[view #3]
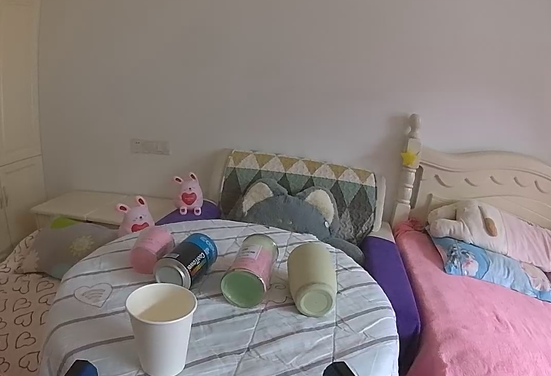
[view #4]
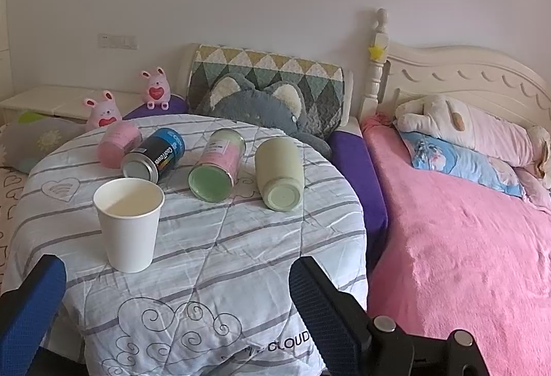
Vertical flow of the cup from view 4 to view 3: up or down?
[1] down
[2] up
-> 1
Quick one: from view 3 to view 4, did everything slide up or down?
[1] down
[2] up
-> 2
